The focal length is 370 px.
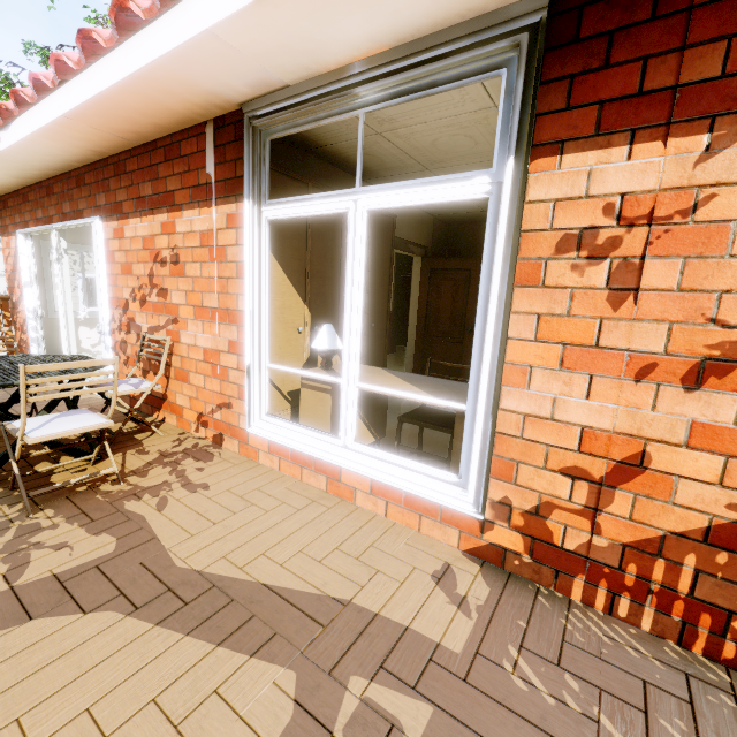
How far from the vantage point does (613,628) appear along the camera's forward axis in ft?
5.48

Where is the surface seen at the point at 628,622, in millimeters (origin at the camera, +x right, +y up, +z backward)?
(1196, -1170, -1697)

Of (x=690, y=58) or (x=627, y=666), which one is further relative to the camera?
(x=627, y=666)

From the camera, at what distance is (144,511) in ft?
7.64

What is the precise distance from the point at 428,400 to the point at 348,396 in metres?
0.59

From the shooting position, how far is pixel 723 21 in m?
1.29

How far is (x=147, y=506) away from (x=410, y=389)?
1.88 m

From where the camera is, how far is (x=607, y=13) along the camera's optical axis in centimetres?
147

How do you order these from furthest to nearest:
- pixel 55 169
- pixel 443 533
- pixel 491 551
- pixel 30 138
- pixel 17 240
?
1. pixel 17 240
2. pixel 55 169
3. pixel 30 138
4. pixel 443 533
5. pixel 491 551

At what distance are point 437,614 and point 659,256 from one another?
1.80m

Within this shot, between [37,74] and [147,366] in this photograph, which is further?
[147,366]

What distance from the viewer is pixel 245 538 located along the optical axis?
2.13 meters

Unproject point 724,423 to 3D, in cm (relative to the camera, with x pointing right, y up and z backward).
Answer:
(138, -21, -143)

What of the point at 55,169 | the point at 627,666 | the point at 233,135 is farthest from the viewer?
the point at 55,169

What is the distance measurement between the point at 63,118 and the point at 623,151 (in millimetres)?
3992

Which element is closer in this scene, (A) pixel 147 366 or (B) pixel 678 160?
(B) pixel 678 160

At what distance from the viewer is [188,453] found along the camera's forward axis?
3.19m

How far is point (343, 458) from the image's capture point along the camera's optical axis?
2.54 m

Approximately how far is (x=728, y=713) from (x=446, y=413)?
2.03m

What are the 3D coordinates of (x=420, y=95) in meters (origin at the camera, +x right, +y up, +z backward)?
(0.28, 1.46, -1.97)

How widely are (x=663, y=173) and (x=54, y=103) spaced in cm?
424

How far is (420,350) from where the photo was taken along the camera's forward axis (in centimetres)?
625

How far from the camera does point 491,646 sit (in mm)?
1546
